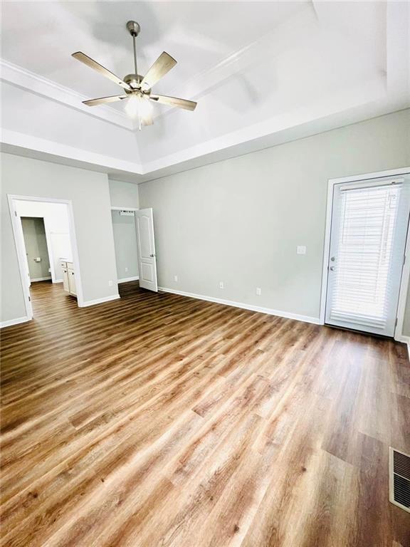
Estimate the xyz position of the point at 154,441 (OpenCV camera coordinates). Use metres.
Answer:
(-0.37, 1.25, 1.63)

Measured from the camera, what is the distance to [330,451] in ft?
5.00

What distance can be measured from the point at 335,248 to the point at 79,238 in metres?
4.80

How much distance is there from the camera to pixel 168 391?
7.04ft

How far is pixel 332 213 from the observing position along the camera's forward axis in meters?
3.22

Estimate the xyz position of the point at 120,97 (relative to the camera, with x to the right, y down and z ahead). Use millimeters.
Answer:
(-890, -1859, 2312)

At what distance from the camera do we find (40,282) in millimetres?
7309

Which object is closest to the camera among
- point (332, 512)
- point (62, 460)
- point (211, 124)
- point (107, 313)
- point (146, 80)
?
point (332, 512)

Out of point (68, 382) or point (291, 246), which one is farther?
point (291, 246)

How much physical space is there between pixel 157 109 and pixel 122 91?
57cm

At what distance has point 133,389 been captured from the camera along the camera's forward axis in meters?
2.19

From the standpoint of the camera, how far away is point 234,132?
351 centimetres

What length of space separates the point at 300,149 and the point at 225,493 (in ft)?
13.4

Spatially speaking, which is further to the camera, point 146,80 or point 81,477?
point 146,80

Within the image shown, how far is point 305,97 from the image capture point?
2.77 m

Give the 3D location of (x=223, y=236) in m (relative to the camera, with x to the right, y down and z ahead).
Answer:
(0.37, -0.75, 4.49)

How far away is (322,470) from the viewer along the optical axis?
1407mm

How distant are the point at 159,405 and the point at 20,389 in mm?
1495

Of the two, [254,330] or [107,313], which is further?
[107,313]

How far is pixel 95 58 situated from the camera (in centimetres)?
262

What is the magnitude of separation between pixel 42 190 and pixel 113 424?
14.0 feet

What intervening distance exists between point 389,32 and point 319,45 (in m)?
0.83

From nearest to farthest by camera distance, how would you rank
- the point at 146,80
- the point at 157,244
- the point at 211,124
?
the point at 146,80 < the point at 211,124 < the point at 157,244
